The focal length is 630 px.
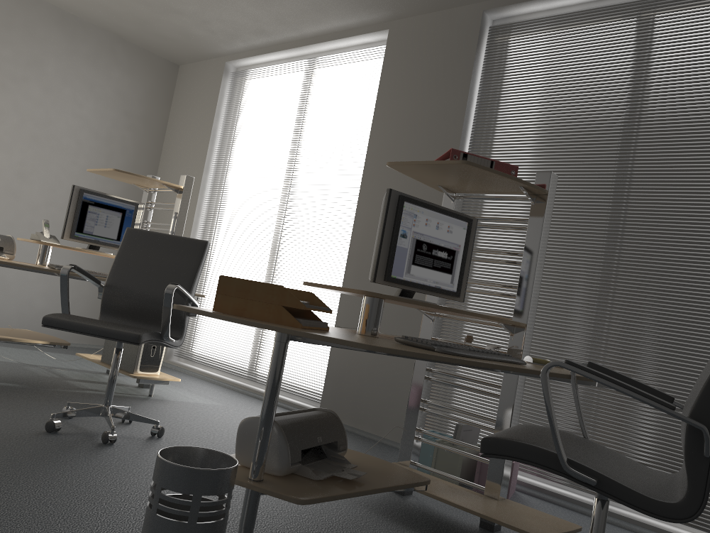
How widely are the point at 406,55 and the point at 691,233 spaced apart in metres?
2.34

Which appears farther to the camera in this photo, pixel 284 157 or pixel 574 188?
pixel 284 157

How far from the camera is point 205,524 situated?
5.06 ft

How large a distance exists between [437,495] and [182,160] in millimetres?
4636

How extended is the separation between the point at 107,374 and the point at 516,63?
3.69 m

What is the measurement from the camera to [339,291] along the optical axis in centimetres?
235

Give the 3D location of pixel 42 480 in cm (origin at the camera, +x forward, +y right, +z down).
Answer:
(230, -114, 78)

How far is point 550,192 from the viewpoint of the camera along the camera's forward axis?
2754 mm

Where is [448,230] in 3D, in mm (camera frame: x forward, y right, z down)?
(2652, 395, -153)

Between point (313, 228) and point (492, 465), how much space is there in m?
2.71

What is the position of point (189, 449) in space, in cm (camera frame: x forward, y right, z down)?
(172, -45, 50)

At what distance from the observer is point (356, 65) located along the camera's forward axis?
500cm

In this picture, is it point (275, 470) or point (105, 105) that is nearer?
point (275, 470)

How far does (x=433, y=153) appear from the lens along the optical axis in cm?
425

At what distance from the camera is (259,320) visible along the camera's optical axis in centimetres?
191

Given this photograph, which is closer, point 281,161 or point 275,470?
point 275,470

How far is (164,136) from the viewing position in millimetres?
6503

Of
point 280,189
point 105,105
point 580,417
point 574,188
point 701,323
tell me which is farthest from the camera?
point 105,105

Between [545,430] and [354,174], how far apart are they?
3263 mm

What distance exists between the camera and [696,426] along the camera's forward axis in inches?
57.7

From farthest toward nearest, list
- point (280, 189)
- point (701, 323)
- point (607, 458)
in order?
1. point (280, 189)
2. point (701, 323)
3. point (607, 458)

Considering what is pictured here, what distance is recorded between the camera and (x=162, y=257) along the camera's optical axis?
136 inches

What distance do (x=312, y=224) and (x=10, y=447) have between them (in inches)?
112
